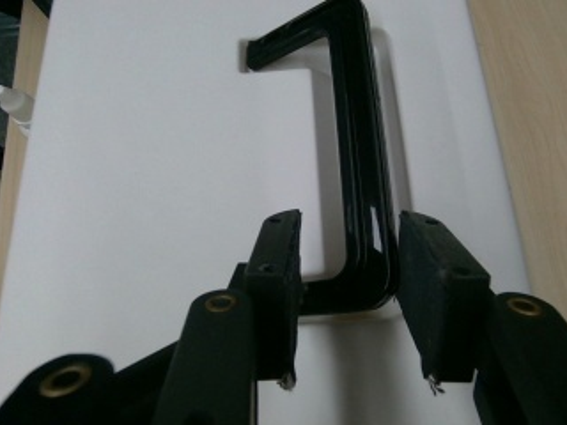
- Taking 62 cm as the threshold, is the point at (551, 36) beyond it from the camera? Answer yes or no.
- no
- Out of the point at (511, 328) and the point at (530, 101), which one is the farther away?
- the point at (530, 101)
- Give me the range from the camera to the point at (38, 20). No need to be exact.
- 37 cm
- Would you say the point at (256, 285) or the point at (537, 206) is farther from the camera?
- the point at (537, 206)
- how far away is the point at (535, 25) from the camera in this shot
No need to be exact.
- 30 cm
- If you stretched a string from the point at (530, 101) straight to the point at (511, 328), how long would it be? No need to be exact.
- 30 cm
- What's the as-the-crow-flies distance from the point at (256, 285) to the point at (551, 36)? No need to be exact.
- 36 cm
